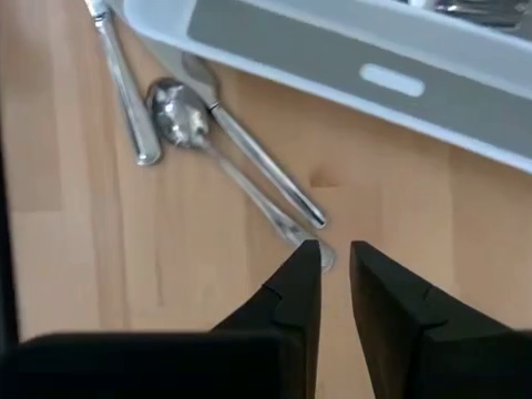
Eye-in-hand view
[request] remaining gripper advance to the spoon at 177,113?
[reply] ~16.8 centimetres.
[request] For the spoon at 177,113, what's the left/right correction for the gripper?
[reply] Left by 9.8 centimetres.
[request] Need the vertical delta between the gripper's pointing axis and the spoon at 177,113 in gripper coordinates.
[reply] Up by 2.3 centimetres.
